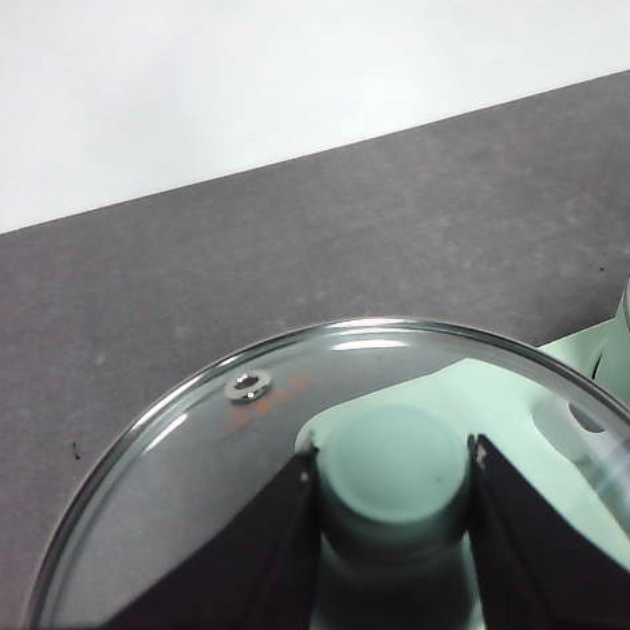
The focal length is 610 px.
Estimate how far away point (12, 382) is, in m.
0.47
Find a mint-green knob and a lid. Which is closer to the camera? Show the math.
Mint-green knob: at (394, 461), depth ≈ 11.1 cm
Lid: at (489, 381), depth ≈ 18.4 cm
Depths: 11.1 < 18.4
Closer to the camera: mint-green knob
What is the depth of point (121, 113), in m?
0.56
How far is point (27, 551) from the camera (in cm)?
38.6
